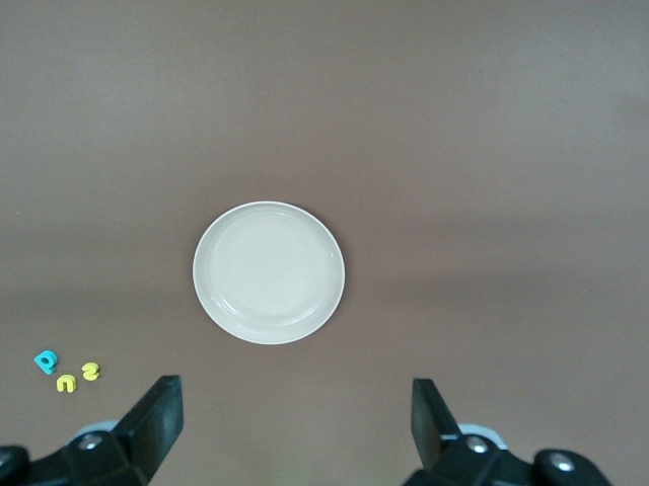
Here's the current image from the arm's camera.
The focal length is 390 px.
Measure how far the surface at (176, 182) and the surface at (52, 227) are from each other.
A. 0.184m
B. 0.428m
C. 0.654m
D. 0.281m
A
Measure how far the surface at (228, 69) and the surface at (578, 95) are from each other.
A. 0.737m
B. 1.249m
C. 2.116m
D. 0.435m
D
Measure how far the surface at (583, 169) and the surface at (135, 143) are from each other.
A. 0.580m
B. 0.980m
A
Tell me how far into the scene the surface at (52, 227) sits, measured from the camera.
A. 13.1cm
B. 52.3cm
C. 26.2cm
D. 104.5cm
B
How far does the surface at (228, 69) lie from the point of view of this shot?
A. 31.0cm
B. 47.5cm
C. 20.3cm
B
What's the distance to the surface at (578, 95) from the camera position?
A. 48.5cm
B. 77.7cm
A
